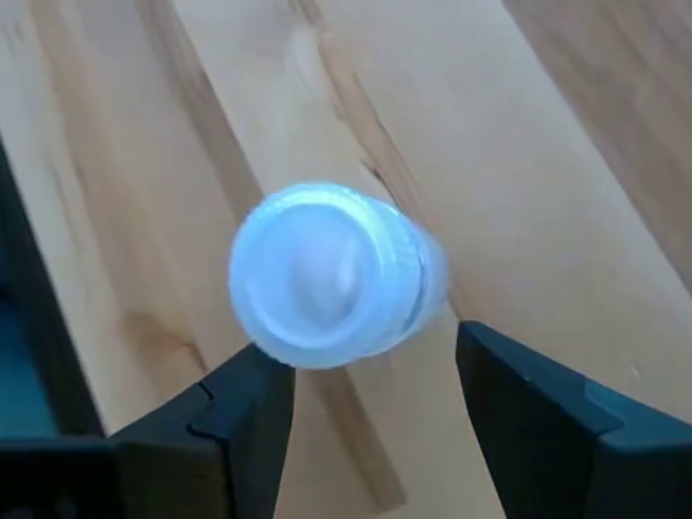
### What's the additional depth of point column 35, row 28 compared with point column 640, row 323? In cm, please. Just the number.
7.1

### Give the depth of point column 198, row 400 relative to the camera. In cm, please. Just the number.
6.7

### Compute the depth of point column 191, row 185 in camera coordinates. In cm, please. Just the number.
16.0

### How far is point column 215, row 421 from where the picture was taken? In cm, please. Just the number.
6.1

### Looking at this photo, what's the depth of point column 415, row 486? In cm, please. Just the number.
13.2

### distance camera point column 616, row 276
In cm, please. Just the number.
11.8

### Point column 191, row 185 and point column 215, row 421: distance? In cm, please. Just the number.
11.5

